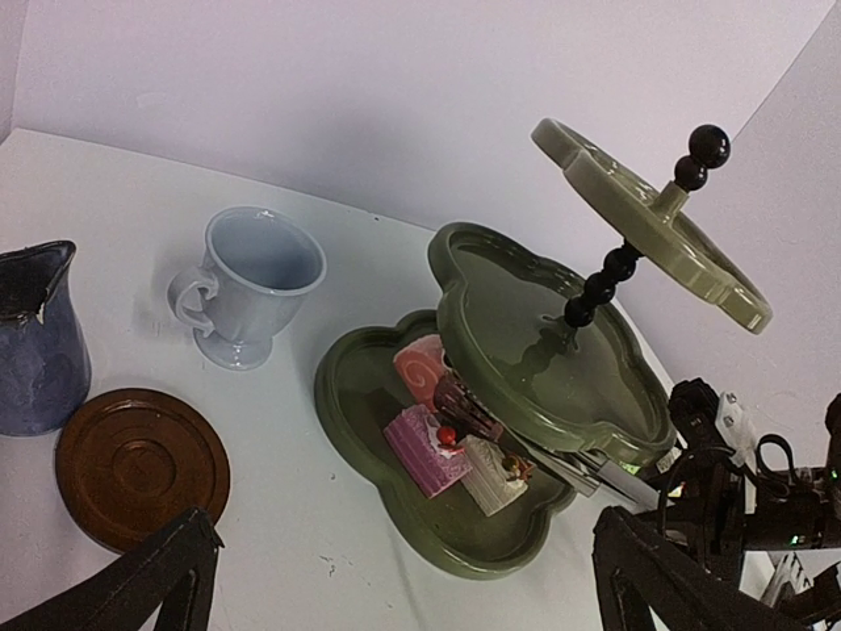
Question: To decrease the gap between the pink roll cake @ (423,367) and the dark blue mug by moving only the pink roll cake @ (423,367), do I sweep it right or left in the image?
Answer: left

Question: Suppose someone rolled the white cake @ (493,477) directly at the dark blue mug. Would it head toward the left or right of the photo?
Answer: left

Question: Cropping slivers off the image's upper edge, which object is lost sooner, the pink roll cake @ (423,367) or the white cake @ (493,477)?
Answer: the pink roll cake

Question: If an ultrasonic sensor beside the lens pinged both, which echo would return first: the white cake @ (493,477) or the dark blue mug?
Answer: the dark blue mug

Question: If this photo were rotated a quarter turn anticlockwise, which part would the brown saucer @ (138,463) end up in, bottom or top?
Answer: bottom

